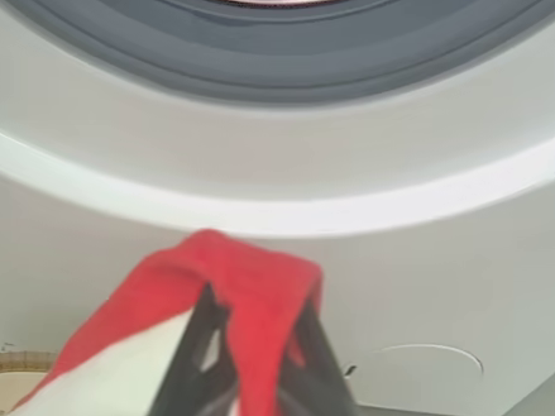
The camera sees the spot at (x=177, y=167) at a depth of 0.36 m.
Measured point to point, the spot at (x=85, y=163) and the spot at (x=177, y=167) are 0.05 m apart.
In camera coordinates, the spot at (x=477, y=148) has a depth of 0.35 m.
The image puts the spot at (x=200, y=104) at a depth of 0.33 m.
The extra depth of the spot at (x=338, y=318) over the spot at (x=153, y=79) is 0.12 m.
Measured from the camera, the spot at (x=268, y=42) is 0.33 m away.
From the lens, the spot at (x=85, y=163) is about 0.36 m away.
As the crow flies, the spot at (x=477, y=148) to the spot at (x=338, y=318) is 0.16 m.
